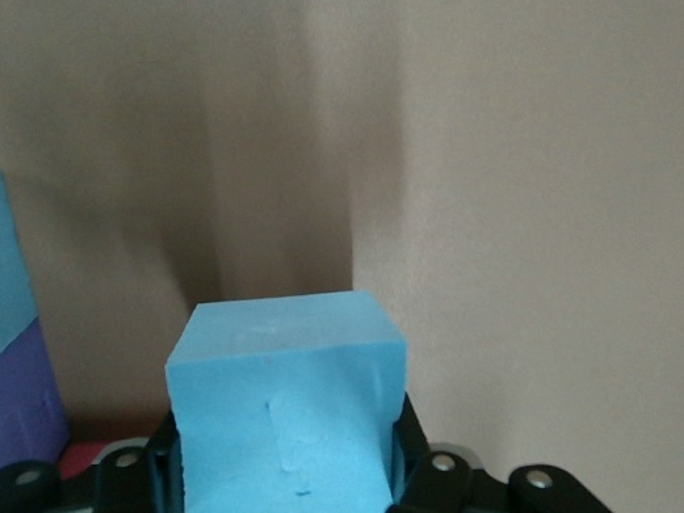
From the camera's viewpoint, the closer of the spot at (402, 45) and the light blue cube at (284, 417) is the light blue cube at (284, 417).
Along the camera's viewing axis, the spot at (397, 67) is 177 mm out.
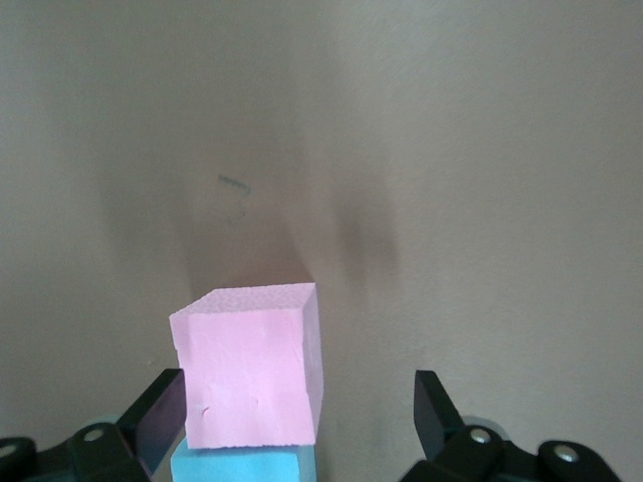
From the camera's viewpoint, the closer of the spot at (224, 119) and the pink block at (252, 367) is the pink block at (252, 367).
Along the camera's viewing axis, the light blue block at (236, 467) is 175 mm out.
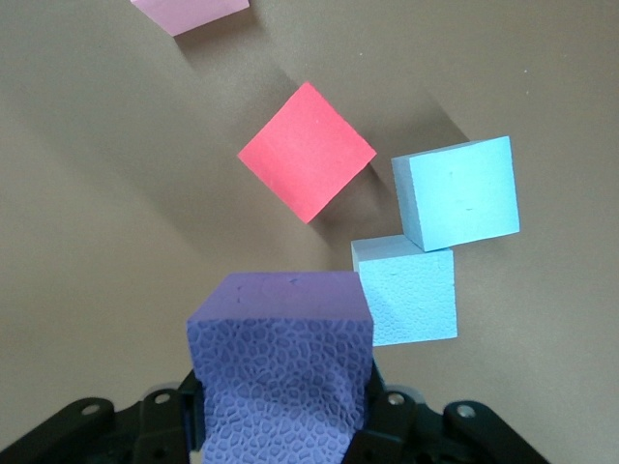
From the camera's viewpoint, the closer of the purple block at (281, 371) and the spot at (545, 239) is the purple block at (281, 371).
Along the camera's viewing axis, the spot at (397, 431) is 94 mm out.
